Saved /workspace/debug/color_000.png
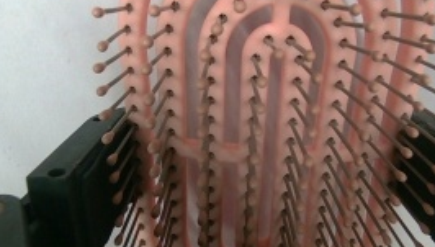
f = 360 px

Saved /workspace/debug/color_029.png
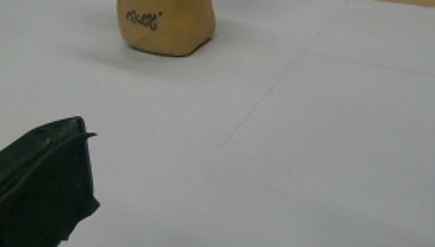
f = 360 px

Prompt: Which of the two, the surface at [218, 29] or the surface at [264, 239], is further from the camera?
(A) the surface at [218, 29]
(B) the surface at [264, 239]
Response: (A)

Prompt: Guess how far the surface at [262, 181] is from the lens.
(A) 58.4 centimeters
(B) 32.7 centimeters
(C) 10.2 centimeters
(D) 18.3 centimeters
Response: (D)

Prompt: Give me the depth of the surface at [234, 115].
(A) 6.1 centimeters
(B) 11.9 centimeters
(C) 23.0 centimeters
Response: (C)

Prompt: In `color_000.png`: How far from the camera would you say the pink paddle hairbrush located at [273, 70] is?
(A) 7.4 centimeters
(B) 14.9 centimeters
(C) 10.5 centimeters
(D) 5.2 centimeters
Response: (A)

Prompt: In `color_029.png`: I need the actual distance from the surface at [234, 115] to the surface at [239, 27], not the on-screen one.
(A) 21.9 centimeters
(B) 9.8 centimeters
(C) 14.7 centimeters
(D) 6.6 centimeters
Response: (C)

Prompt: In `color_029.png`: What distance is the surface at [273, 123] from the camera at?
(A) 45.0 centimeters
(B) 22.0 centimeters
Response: (B)

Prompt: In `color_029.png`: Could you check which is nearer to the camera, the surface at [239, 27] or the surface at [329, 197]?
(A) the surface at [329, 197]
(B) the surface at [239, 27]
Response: (A)

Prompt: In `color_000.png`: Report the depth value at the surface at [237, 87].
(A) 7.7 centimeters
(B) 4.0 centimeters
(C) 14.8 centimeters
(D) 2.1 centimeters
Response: (A)

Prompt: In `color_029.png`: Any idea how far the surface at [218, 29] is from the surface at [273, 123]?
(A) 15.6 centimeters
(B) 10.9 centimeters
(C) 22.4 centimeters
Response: (A)

